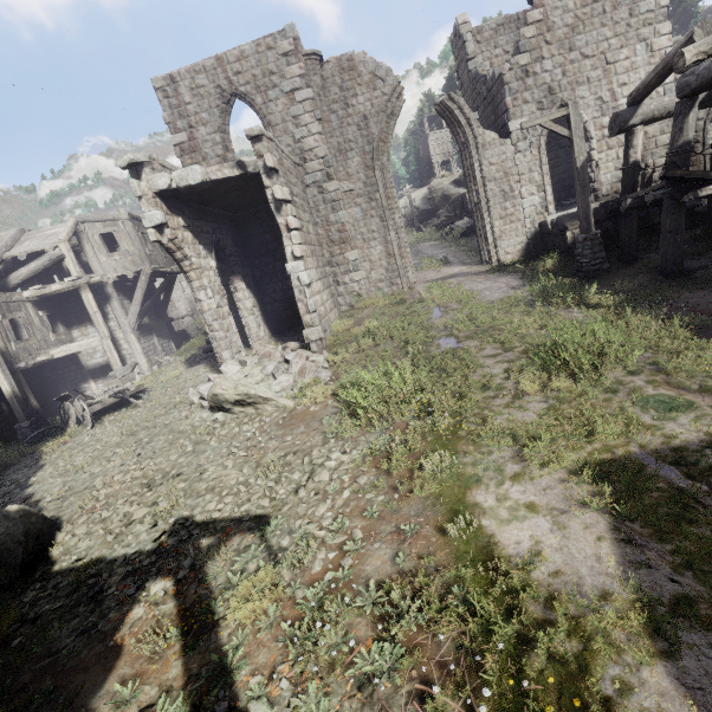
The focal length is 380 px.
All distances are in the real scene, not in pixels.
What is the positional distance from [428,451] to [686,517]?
2.90m

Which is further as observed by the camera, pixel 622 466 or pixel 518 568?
pixel 622 466

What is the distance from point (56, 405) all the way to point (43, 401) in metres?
0.79

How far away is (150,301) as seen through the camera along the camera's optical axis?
21.4m

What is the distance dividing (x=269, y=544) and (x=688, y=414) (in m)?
5.55

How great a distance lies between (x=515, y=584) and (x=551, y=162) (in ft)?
73.6

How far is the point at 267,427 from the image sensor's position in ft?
26.5

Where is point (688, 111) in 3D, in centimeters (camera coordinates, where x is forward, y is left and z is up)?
(820, -729, 535)

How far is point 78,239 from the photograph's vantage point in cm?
1858

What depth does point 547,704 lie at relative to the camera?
258 cm

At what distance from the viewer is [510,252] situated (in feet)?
52.3

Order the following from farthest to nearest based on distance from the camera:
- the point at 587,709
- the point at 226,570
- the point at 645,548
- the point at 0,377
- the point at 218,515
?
1. the point at 0,377
2. the point at 218,515
3. the point at 226,570
4. the point at 645,548
5. the point at 587,709

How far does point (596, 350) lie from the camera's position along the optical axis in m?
6.31

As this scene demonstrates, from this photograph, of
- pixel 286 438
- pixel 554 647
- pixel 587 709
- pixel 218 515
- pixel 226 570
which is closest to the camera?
pixel 587 709

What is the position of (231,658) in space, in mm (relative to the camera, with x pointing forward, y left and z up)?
(3591, 1177, -2850)

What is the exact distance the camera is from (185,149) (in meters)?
15.4

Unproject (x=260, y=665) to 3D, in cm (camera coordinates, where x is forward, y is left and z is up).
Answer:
(348, 87, -283)

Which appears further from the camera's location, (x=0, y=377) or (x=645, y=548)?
(x=0, y=377)

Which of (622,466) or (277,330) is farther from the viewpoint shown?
(277,330)

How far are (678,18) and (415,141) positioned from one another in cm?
3347

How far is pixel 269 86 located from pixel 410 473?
51.6ft

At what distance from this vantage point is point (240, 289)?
14737 mm

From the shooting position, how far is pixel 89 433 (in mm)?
12348
